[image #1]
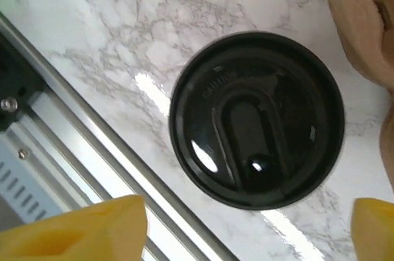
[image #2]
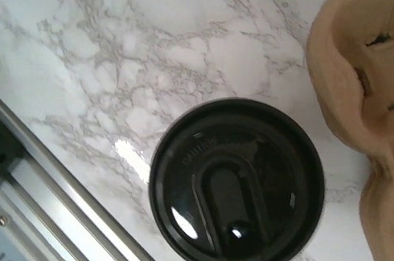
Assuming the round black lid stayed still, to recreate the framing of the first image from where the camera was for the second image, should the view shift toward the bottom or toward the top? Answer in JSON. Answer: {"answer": "toward the bottom"}
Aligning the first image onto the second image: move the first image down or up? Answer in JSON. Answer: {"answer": "down"}
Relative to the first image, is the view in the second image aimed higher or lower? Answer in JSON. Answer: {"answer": "higher"}
